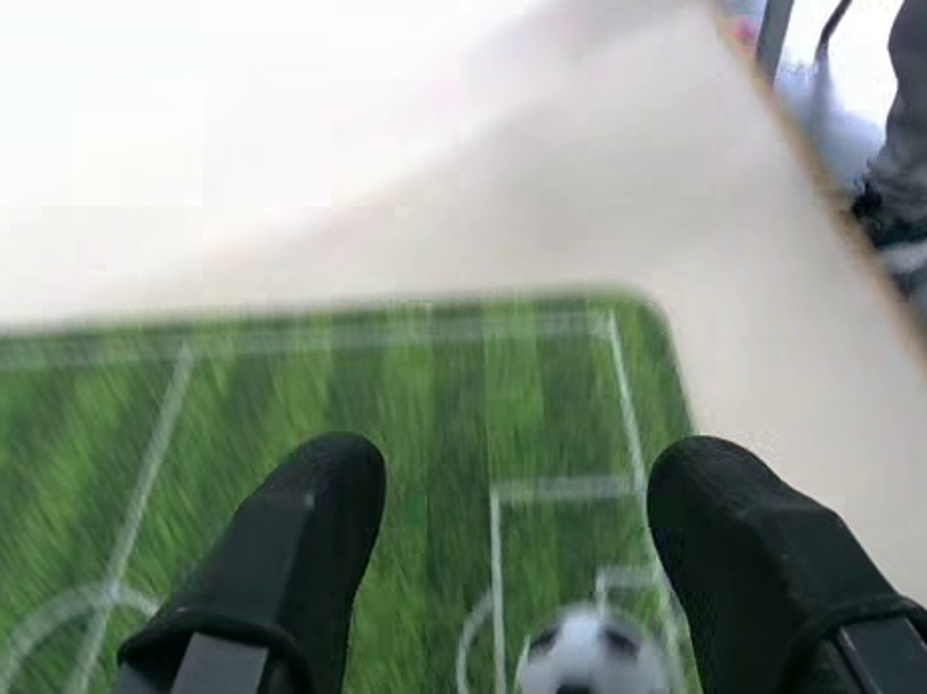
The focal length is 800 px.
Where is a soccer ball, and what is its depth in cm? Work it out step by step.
Position in the image: (590, 672)
Edges: (518, 687), (667, 687)
Size in pixels = 667 - 518 = 149 px
Physical size ≈ 2.3 cm
Distance = focal length · physical size / size in pixels = 800 · 2.3 / 149 = 12.3 cm
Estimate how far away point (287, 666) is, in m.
0.067
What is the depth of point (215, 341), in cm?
21.1
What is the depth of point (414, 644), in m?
0.145
